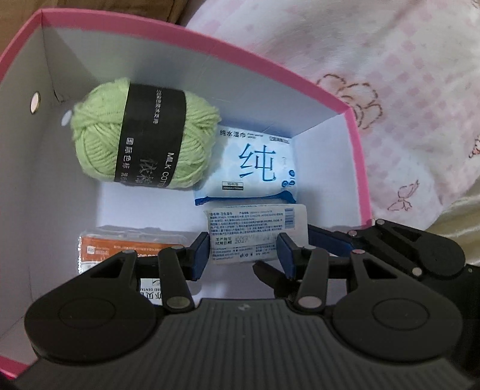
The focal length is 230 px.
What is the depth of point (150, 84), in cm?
15.3
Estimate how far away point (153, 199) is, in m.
0.184
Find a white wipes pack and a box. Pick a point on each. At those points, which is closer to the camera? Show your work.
White wipes pack: at (250, 164), depth ≈ 22.2 cm
Box: at (257, 94), depth ≈ 17.8 cm
Depths: 17.8 < 22.2
Closer to the camera: box
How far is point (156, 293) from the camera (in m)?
0.138
